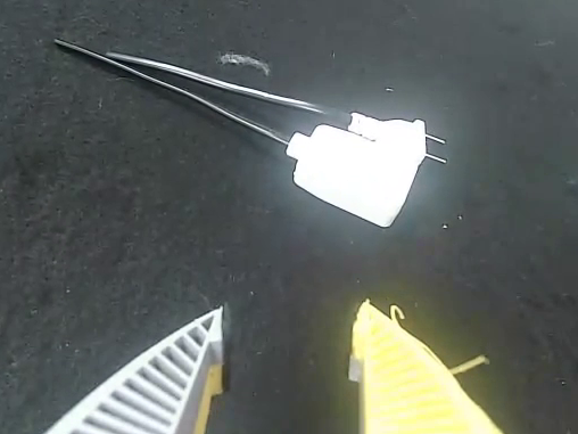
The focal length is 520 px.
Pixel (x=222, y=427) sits 17.5 centimeters from the camera.
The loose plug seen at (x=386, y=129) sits 23.9 centimeters from the camera.
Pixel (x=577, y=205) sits 25.9 centimeters from the camera.
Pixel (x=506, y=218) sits 24.7 centimeters from the camera.
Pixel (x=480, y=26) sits 32.2 centimeters from the camera.
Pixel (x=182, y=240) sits 21.0 centimeters from the camera.
